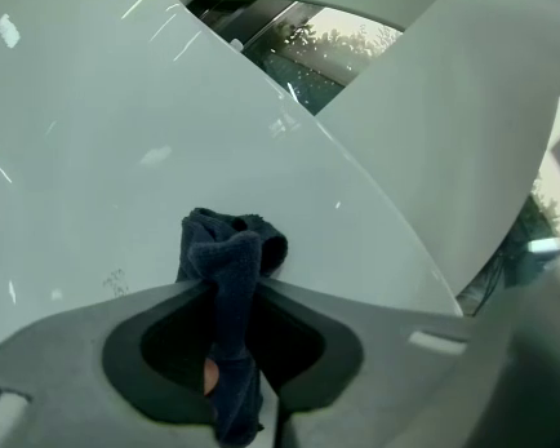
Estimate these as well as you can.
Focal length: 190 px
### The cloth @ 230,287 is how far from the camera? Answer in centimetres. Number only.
9.2

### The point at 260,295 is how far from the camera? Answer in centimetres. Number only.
9.3

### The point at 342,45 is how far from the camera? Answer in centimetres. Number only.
54.5

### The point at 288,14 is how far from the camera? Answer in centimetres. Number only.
57.8

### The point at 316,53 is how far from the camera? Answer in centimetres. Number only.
62.8

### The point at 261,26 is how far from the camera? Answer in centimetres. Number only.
61.0

